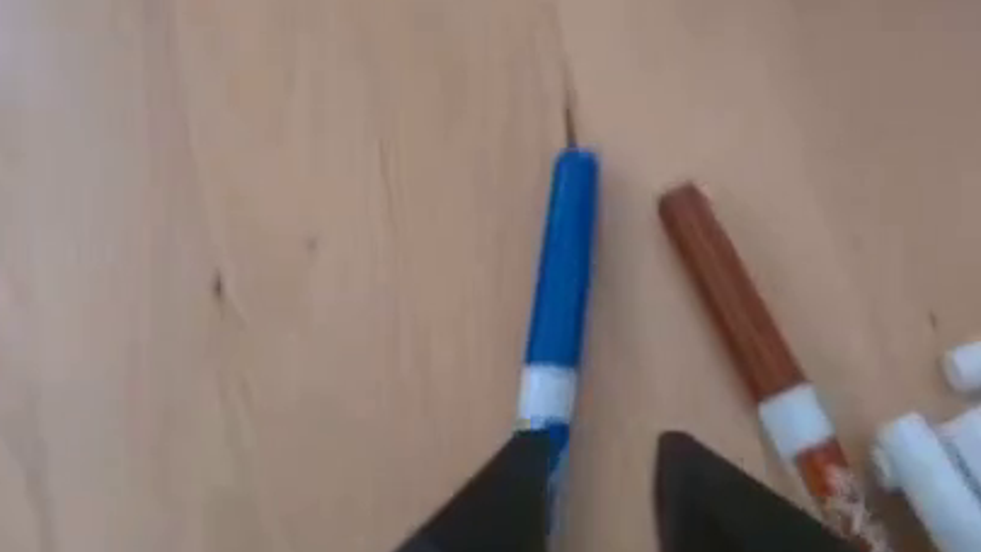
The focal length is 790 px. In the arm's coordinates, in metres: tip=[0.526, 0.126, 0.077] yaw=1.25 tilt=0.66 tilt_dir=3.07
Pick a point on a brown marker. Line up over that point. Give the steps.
Brown marker: at (761, 352)
Spot straight below the gripper: (630, 515)
Offset right in the image ≈ 0.028 m
Offset up in the image ≈ 0.029 m
Image right, in the arm's axes = (cos(yaw), sin(yaw)) = (cos(1.25), sin(1.25)) = (0.315, 0.949)
Image up, in the arm's axes = (-sin(yaw), cos(yaw)) = (-0.949, 0.315)
Move = offset right × image right + offset up × image up = 0.028 × (0.315, 0.949) + 0.029 × (-0.949, 0.315) = (-0.019, 0.036) m
New position = tip + move = (0.526, 0.126) + (-0.019, 0.036) = (0.507, 0.162) m
Length of the move = √((-0.019)² + 0.036²) = 0.041 m
Lined up already (within 0.02 m)? 0.041 ≥ 0.02, so no
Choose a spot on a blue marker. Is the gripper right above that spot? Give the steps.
Blue marker: at (555, 279)
Spot straight below the gripper: (630, 515)
Offset right in the image ≈ -0.012 m
Offset up in the image ≈ 0.046 m
Image right, in the arm's axes = (cos(yaw), sin(yaw)) = (cos(1.25), sin(1.25)) = (0.315, 0.949)
Image up, in the arm's axes = (-sin(yaw), cos(yaw)) = (-0.949, 0.315)
Move = offset right × image right + offset up × image up = -0.012 × (0.315, 0.949) + 0.046 × (-0.949, 0.315) = (-0.047, 0.003) m
New position = tip + move = (0.526, 0.126) + (-0.047, 0.003) = (0.479, 0.129) m
Length of the move = √((-0.047)² + 0.003²) = 0.047 m
Lined up (within 0.02 m)? 0.047 ≥ 0.02, so no
